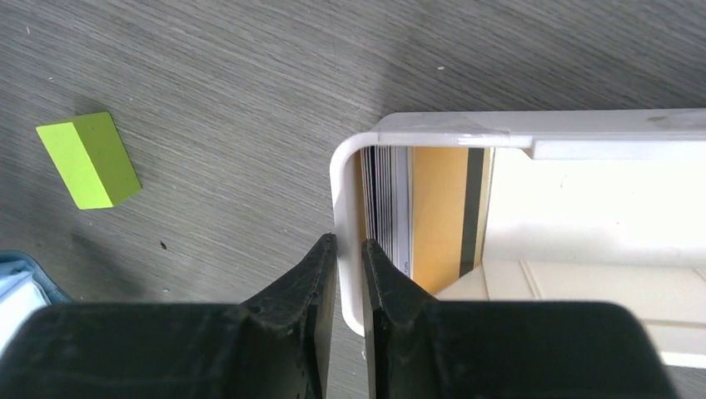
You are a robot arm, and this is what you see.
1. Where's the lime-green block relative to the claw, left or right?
left
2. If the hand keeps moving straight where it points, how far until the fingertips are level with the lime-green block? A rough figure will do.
6 centimetres
